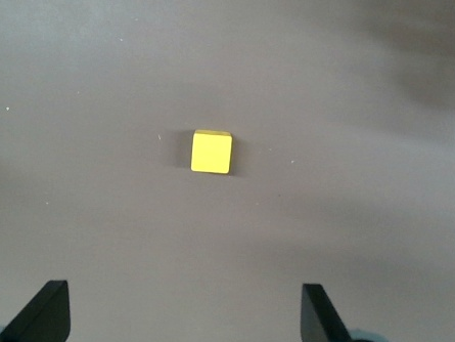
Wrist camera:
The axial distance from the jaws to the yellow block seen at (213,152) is 35.7 cm.
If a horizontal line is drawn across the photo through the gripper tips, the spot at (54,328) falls below it.
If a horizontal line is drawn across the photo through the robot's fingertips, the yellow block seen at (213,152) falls above it.
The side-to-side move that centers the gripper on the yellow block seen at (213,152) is 1.1 cm to the right.
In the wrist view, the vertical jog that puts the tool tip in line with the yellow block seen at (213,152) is 1.5 cm up.
